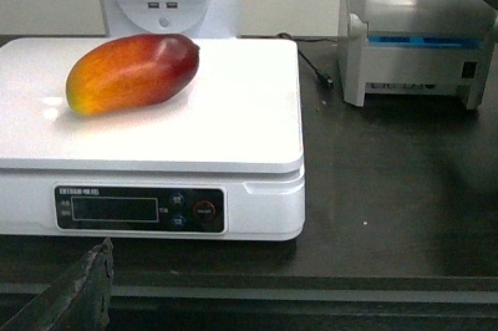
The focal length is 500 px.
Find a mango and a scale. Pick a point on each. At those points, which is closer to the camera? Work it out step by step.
Mango: pixel (136, 71), depth: about 41.8 cm
Scale: pixel (158, 171), depth: about 37.5 cm
Comparison: 37.5 < 41.8
Closer: scale
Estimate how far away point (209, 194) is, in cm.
38.2
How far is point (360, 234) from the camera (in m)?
0.433
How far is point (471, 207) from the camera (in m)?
0.466
